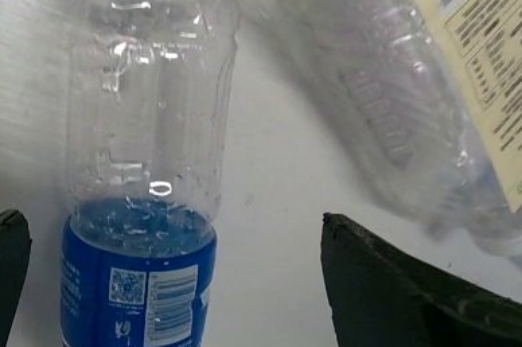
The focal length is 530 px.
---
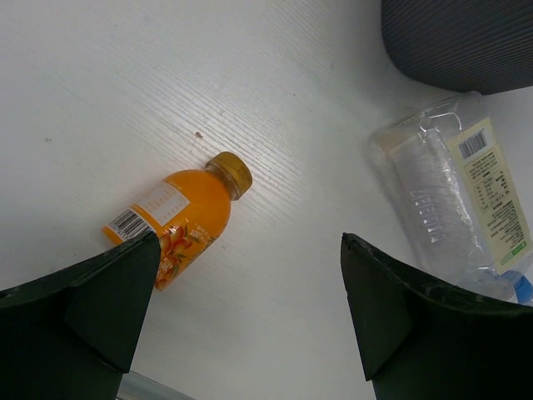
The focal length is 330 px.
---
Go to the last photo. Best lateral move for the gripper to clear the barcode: left.
